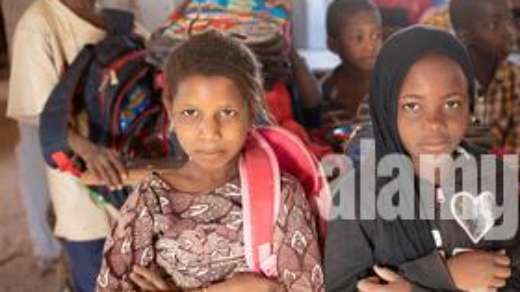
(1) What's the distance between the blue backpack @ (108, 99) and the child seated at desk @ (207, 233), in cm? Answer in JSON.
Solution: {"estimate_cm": 67.7}
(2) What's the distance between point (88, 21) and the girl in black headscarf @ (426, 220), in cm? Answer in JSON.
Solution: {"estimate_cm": 102.8}
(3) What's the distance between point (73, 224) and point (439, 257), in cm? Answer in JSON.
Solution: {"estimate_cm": 108.3}
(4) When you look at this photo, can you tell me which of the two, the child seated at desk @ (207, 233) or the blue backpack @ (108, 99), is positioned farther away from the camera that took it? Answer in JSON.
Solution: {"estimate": "blue backpack"}
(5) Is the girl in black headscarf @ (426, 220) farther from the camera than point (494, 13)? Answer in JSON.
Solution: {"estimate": false}
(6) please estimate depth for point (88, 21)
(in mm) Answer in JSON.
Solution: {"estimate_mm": 2515}
